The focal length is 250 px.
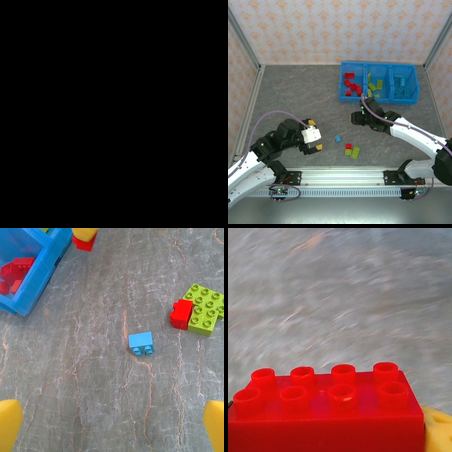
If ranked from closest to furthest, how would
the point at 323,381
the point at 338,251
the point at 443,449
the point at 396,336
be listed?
the point at 443,449 < the point at 323,381 < the point at 396,336 < the point at 338,251

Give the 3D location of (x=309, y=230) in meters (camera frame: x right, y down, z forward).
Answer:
(-0.031, -0.112, 0.248)

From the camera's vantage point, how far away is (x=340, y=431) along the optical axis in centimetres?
7.2

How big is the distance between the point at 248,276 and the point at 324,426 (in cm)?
22.9

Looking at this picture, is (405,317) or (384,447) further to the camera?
(405,317)

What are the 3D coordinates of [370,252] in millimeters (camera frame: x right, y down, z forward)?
(29, -82, 230)

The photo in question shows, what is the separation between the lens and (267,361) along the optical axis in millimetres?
242

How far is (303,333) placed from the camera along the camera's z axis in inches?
9.30

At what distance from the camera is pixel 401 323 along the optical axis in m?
0.216

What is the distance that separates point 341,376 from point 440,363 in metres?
0.141

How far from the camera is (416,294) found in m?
0.216

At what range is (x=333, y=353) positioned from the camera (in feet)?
0.744

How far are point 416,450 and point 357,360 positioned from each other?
157 mm

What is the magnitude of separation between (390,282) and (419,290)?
0.025 meters

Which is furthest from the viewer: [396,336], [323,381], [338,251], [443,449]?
[338,251]

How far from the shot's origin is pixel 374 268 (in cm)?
22.7

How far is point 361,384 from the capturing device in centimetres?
8.9

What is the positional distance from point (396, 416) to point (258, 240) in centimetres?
25.3

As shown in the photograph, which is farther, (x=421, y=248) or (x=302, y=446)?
(x=421, y=248)

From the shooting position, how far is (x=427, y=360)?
208 mm

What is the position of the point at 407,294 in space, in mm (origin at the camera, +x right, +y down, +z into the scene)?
(59, -40, 217)

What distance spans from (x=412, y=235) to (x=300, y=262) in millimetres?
109

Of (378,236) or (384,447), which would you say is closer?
(384,447)
